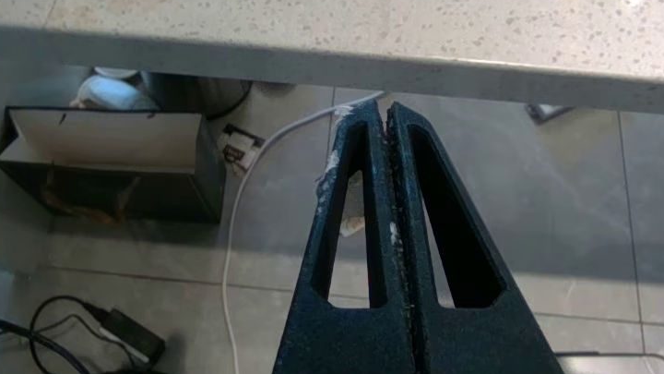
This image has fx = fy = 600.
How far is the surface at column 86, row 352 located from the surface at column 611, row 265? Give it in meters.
0.993 m
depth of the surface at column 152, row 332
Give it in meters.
1.113 m
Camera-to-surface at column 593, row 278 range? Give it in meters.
1.138 m
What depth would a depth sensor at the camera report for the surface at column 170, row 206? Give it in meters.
1.095 m
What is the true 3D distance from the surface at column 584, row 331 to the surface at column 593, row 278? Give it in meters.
0.102 m
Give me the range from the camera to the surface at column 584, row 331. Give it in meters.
1.105 m
